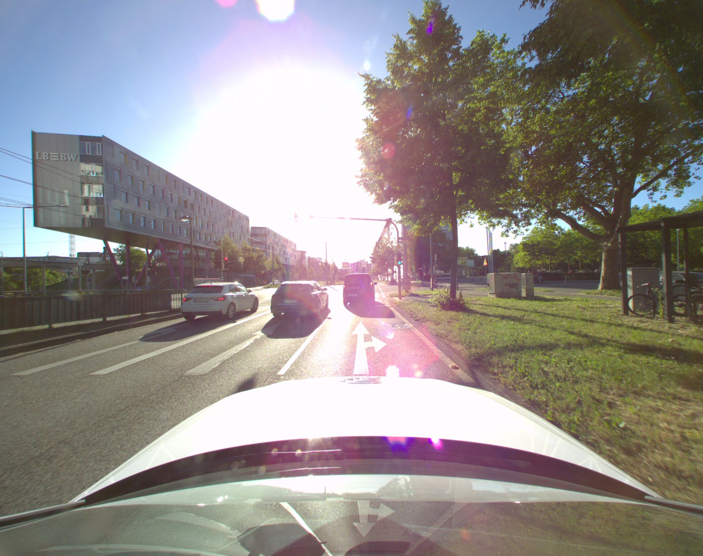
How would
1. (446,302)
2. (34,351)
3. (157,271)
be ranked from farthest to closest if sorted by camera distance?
1. (157,271)
2. (446,302)
3. (34,351)

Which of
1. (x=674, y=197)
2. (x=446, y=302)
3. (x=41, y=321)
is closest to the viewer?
(x=41, y=321)

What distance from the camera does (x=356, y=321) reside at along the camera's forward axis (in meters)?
9.07

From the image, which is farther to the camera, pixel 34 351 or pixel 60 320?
pixel 60 320

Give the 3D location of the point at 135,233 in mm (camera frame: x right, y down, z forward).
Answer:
(-44300, -8591, 52751)

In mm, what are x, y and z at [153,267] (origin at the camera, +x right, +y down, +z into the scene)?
(-60248, -2773, 78178)

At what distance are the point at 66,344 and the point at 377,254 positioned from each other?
180 ft

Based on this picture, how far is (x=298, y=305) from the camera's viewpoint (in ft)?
30.3

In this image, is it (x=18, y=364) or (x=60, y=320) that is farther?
(x=60, y=320)

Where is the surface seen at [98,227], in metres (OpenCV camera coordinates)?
(-45.69, -8.61, 46.67)

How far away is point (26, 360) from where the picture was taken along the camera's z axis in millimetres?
5088

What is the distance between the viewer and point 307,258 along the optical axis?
64.8 meters

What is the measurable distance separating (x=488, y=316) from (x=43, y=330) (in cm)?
1235

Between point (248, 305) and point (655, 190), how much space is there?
90.8ft

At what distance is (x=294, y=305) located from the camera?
921 centimetres

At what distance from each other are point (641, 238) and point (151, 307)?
2100 inches

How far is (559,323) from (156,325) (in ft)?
40.7

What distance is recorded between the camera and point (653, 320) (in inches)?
271

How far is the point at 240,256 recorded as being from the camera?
258ft

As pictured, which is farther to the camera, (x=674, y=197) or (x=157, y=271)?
(x=157, y=271)

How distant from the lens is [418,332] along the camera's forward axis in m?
7.29

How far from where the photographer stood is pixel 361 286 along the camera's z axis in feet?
45.8

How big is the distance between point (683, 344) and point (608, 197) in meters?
20.5
